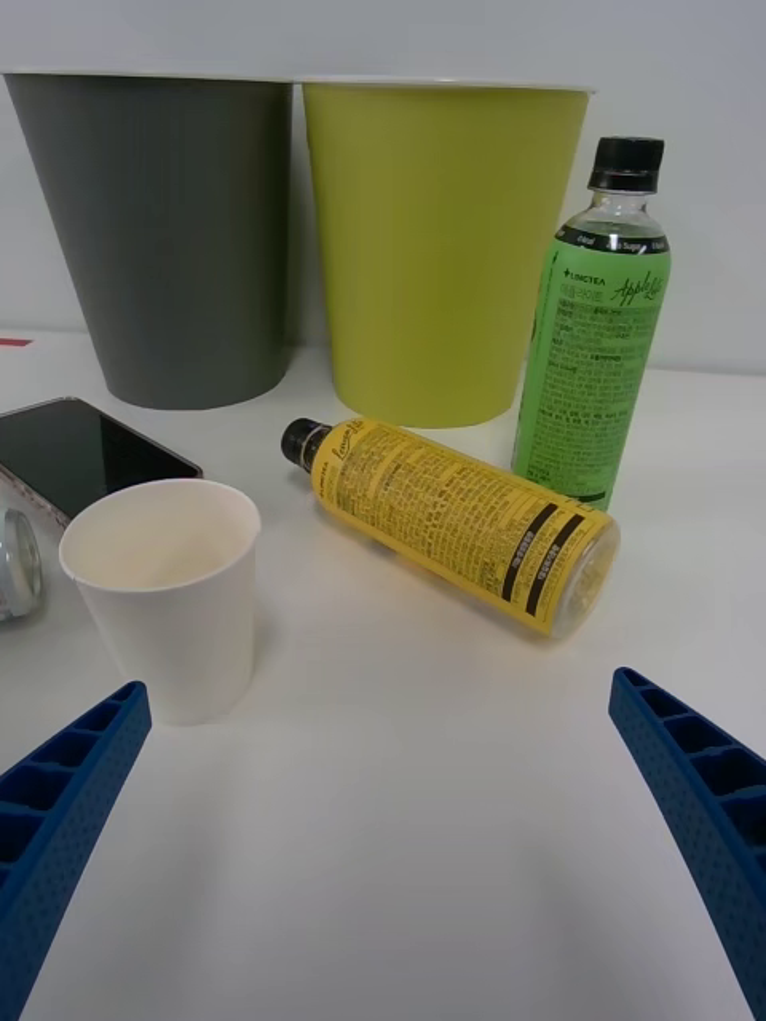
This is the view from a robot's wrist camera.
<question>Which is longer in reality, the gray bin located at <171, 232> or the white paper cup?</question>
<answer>the gray bin</answer>
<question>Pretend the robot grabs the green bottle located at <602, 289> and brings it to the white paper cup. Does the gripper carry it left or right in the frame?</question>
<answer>left</answer>
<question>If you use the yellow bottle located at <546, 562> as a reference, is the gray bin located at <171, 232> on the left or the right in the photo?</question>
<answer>left</answer>
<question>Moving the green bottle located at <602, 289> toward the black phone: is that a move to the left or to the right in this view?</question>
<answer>left</answer>
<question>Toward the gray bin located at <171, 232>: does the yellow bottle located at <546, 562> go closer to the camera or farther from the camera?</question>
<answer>farther</answer>
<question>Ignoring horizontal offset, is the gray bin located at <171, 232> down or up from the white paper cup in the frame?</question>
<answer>up</answer>
